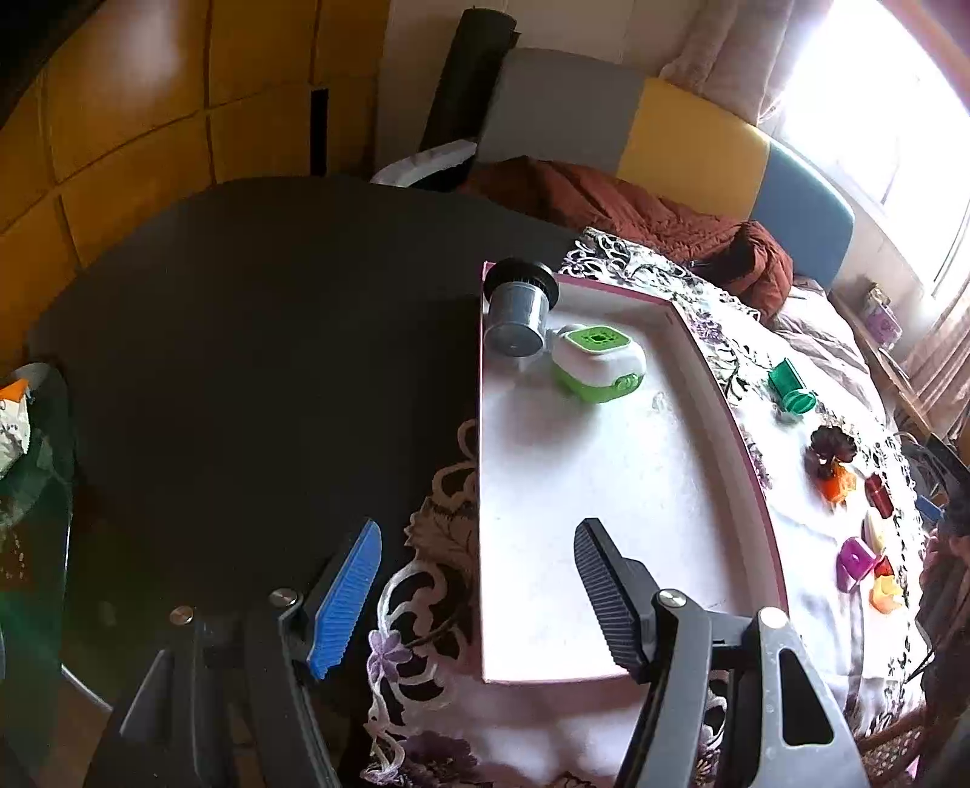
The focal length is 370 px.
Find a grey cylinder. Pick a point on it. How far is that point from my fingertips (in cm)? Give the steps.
Where the fingertips would meet: at (476, 520), depth: about 13.1 cm
Grey cylinder: at (518, 310), depth: about 23.3 cm
Ahead = object depth - fingertip depth = 23.3 - 13.1 = 10.2 cm
Right of the fingertips: about 2.7 cm
Down from the fingertips: about -10.8 cm
Straight-line distance = sqrt(ahead^2 + right^2 + down^2) = sqrt(10.2^2 + 2.7^2 + (-10.8)^2) = 15.1 cm
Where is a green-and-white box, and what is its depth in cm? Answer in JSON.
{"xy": [598, 362], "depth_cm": 20.7}
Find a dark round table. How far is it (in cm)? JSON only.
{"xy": [242, 363], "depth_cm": 22.6}
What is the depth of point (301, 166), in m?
0.800
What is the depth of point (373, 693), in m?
0.127
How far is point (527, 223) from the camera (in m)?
0.429
